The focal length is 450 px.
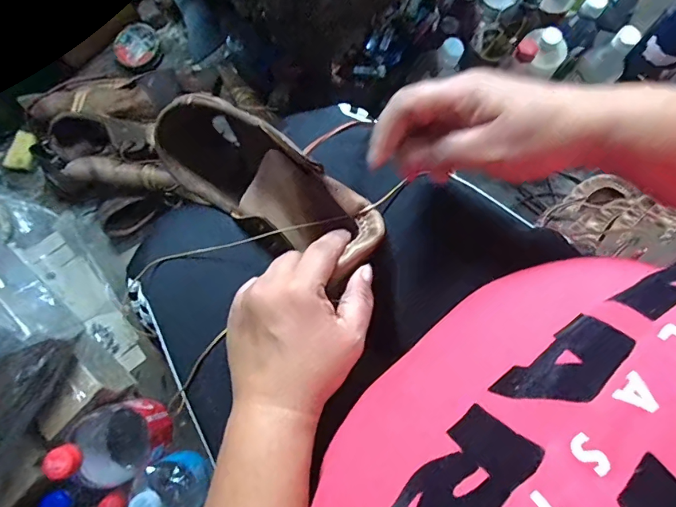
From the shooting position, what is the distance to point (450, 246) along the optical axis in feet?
1.110

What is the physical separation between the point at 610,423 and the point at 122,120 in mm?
811

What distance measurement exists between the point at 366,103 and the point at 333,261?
0.602 m

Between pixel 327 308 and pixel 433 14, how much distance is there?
0.751 m

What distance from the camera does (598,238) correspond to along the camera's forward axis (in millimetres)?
576

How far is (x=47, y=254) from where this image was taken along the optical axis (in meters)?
0.790

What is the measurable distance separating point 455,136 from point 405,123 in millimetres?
30

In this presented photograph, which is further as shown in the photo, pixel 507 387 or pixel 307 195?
pixel 307 195

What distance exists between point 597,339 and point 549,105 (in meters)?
0.137

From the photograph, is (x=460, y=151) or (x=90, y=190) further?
(x=90, y=190)

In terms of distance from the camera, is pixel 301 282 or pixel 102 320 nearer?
pixel 301 282

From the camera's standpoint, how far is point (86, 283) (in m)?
0.785

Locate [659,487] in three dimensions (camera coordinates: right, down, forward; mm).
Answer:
(95, 69, 132)

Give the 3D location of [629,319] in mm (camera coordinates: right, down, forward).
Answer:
(112, 25, 172)

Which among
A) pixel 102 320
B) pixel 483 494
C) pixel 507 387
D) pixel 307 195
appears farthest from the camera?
pixel 102 320

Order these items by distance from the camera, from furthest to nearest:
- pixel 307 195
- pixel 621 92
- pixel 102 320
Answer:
pixel 102 320 → pixel 307 195 → pixel 621 92

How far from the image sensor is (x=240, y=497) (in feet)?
0.817

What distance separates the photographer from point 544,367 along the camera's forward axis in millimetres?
189

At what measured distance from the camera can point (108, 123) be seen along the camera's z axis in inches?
29.22

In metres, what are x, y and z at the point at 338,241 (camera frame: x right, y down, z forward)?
(0.001, -0.009, 0.316)

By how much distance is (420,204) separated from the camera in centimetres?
34.2

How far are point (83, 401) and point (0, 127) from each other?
0.658 meters

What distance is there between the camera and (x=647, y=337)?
16.0 cm
